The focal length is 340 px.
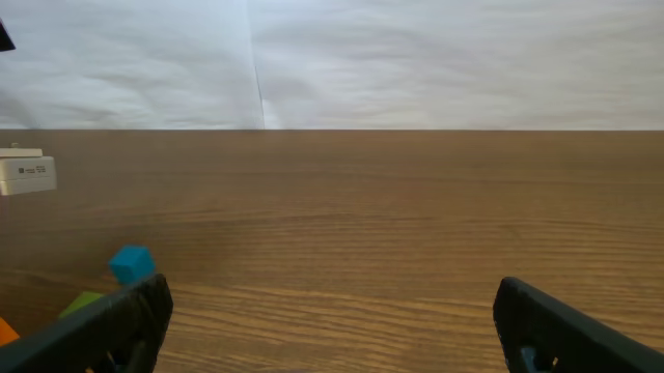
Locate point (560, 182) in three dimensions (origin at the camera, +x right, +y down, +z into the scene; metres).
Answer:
(0.309, -0.010, 0.453)

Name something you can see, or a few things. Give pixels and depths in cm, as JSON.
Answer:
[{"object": "creased white sheet", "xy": [436, 62], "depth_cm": 55.0}, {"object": "small white box", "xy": [25, 173], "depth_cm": 22.2}]

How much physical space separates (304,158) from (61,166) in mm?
421

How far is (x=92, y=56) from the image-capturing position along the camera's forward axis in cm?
63.1

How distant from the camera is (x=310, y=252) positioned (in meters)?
0.369

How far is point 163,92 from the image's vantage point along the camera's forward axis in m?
0.653

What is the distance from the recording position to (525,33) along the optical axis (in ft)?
1.663

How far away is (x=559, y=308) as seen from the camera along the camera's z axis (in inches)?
3.05

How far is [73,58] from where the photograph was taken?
63.8 centimetres

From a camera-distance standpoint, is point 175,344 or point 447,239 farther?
point 447,239

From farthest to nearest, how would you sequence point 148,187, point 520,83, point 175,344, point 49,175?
point 520,83
point 148,187
point 175,344
point 49,175

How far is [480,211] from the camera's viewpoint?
1.343ft

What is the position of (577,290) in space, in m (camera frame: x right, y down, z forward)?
(0.224, 0.091, 0.305)

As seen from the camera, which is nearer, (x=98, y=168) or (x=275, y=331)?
(x=275, y=331)

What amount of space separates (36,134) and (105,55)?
259 mm

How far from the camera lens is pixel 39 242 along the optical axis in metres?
0.407

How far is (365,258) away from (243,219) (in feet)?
0.541

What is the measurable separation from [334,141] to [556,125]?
38.2 cm
